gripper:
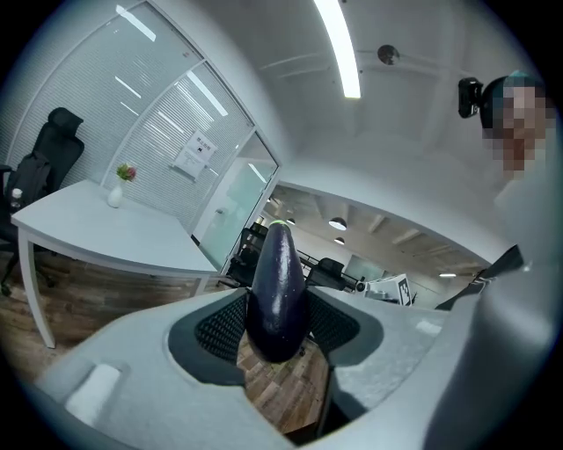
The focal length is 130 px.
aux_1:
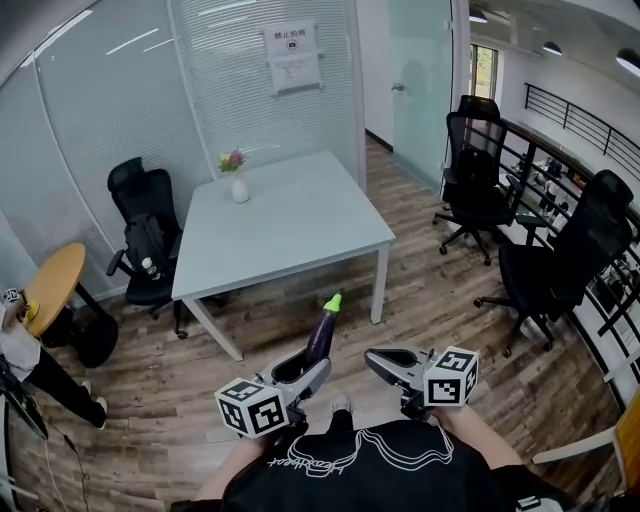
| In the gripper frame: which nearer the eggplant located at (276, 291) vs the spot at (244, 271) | The eggplant located at (276, 291) |
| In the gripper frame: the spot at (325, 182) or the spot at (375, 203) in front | The spot at (375, 203) |
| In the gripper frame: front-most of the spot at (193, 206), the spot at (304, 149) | The spot at (193, 206) |
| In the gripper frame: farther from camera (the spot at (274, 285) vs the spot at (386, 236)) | The spot at (386, 236) |
